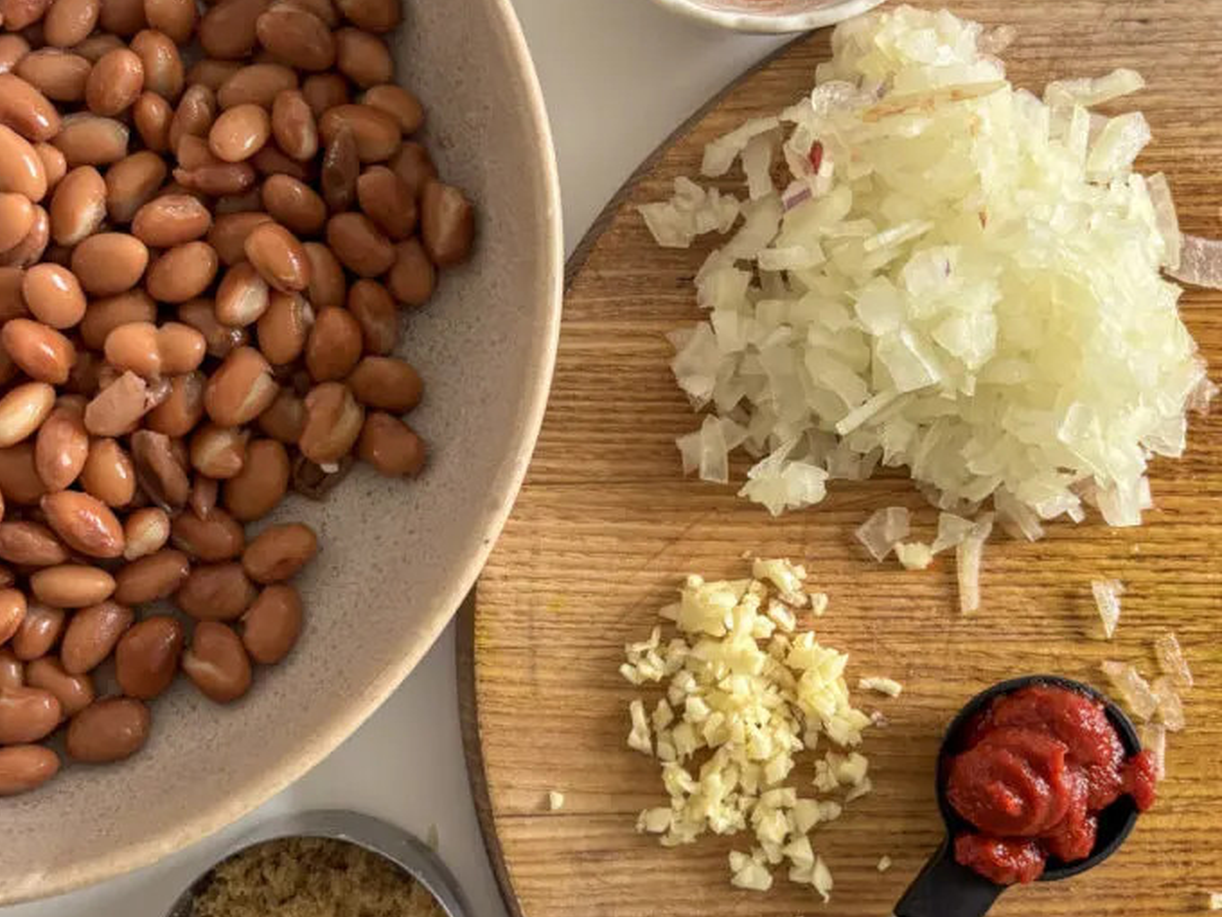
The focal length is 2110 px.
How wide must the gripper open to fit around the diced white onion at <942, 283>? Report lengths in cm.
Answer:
10.0 centimeters or so.
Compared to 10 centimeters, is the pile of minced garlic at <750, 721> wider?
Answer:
no
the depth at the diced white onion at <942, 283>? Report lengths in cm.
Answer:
Approximately 36.7 centimeters.
